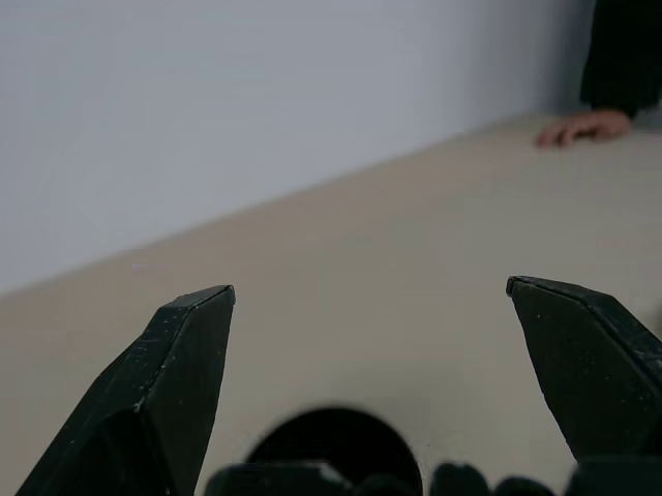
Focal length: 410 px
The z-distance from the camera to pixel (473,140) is 31.6in.
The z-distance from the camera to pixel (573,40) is 34.4in.
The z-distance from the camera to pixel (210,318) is 3.4in.
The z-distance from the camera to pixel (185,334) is 2.9in.
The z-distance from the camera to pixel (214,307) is 3.5in.
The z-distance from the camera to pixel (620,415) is 2.6in.
